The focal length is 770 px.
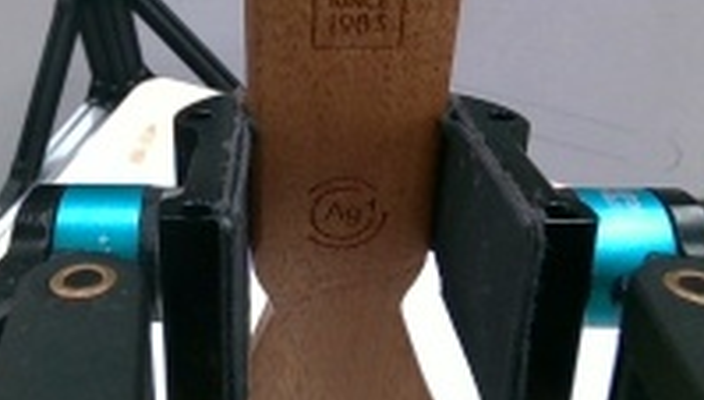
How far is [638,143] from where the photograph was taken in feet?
4.736

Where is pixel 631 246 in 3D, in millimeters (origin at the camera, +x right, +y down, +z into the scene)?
(28, 4, 83)

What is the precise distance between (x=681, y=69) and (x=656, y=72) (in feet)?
0.167

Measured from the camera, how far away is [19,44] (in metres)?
1.606

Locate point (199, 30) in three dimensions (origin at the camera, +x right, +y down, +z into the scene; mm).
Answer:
(-333, -370, 1627)

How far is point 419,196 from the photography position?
101mm

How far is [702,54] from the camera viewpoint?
5.264ft

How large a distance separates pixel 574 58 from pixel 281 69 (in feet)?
5.236

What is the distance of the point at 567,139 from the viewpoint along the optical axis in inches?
56.91

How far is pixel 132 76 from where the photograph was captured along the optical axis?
1.445 meters

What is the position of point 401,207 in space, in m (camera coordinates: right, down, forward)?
(0.006, 0.001, 0.101)

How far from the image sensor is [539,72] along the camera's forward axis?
156.3 centimetres

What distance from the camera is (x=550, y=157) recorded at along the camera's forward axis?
1420mm

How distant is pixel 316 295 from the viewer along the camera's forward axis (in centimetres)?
10.2
